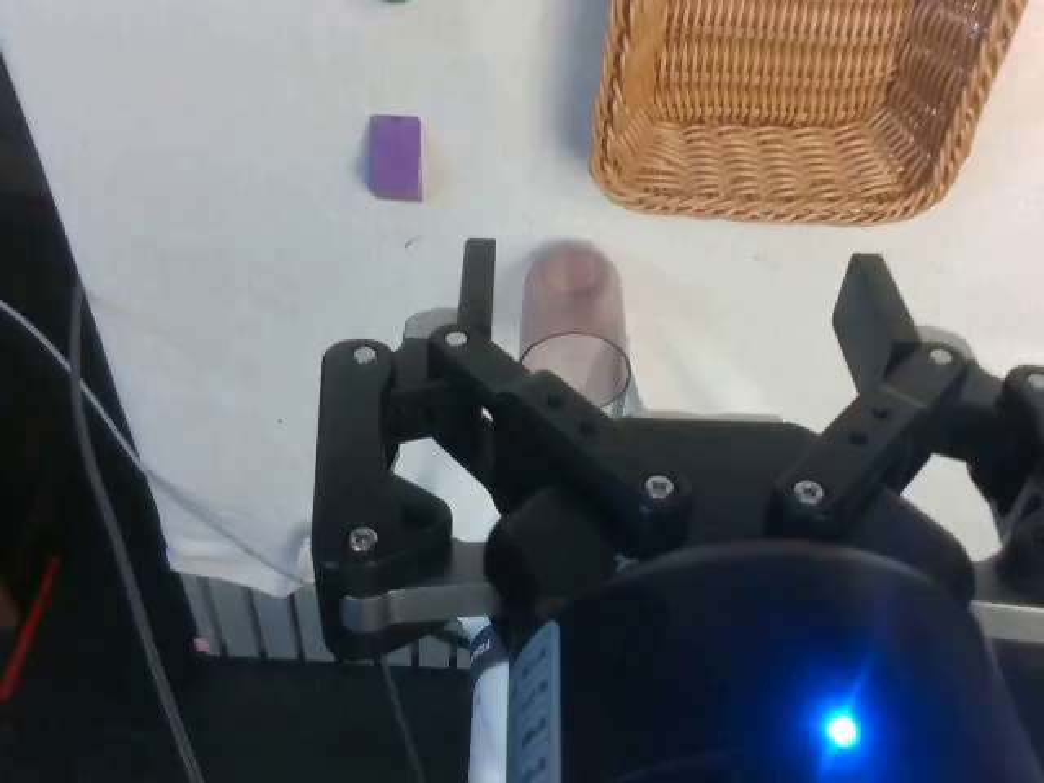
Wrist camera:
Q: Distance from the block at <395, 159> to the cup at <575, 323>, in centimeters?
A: 14.2
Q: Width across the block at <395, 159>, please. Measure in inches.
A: 1.3
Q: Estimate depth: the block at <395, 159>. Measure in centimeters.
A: 58.0
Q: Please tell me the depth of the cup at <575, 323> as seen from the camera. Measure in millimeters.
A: 581
